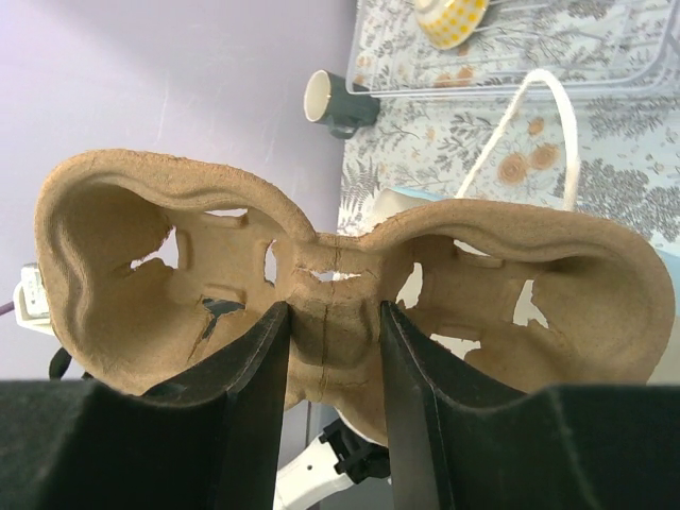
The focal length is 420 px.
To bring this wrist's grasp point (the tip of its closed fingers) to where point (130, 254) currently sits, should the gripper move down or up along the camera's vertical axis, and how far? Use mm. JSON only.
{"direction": "up", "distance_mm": 21}

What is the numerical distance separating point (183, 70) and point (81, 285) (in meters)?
0.64

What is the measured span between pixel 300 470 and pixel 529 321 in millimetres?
474

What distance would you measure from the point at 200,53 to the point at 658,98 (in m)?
0.64

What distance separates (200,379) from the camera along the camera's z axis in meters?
0.08

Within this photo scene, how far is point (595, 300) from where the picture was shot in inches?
5.37

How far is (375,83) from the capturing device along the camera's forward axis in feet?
2.42

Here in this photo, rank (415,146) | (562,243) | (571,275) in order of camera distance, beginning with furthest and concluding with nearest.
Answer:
(415,146) → (571,275) → (562,243)

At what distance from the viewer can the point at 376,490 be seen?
70.7 cm

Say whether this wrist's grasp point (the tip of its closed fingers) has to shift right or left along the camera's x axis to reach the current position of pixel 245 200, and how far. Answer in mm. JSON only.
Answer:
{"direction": "left", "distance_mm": 28}

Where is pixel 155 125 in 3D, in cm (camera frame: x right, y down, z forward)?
(-29.6, -21.4, 66.3)

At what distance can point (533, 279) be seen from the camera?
0.504 ft

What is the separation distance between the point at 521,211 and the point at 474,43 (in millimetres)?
535

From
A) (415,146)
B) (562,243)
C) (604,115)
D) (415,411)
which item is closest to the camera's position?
(415,411)

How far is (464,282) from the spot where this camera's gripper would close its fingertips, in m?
0.05

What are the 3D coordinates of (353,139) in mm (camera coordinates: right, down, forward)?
(24, -227, 791)

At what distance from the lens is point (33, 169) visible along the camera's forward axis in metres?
0.58

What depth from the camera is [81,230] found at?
0.472ft

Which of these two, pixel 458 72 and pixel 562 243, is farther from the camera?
pixel 458 72

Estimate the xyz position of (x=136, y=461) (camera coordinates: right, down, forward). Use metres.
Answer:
(-0.021, 0.021, 0.043)

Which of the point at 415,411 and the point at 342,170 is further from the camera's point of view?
the point at 342,170

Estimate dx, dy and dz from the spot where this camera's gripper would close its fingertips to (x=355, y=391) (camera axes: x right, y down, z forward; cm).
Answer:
(0.7, 3.0, 0.5)

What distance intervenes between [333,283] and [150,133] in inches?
25.20

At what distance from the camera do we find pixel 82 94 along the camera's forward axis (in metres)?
0.61

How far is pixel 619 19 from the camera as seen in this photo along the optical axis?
1.352ft

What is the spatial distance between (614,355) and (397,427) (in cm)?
7.9
